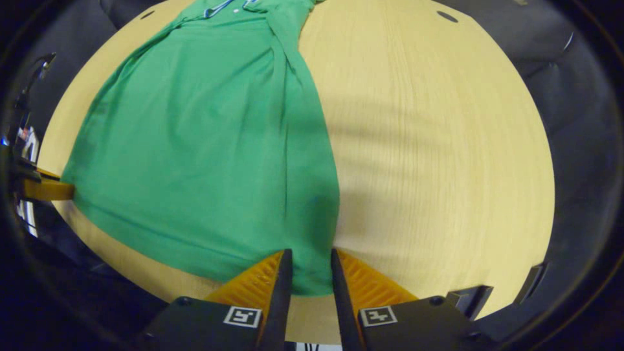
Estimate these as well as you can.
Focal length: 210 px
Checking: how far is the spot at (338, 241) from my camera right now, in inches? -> 5.5
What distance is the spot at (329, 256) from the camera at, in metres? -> 0.137
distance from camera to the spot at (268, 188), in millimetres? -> 145
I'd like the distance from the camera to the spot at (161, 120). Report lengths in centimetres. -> 15.4
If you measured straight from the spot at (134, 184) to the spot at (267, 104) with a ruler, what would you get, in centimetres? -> 15.0
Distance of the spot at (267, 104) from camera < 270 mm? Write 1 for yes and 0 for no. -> 1
